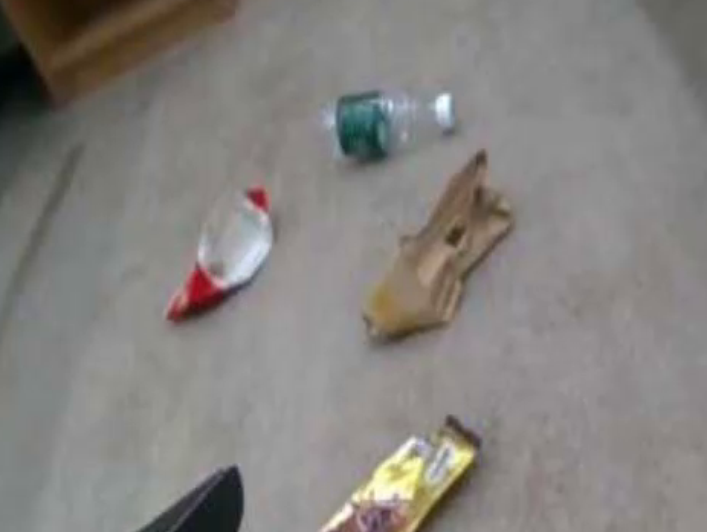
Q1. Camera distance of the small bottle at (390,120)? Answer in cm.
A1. The camera is 94.1cm from the small bottle at (390,120).

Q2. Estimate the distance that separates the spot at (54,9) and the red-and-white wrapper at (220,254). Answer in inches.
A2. It comes to 38.9in.

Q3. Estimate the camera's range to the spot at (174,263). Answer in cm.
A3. Close to 103.7cm.

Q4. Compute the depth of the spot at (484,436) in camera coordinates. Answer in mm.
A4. 612mm.

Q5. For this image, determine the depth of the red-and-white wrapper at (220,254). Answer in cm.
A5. The depth is 92.0cm.

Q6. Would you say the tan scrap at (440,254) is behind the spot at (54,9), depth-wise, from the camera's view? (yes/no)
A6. no

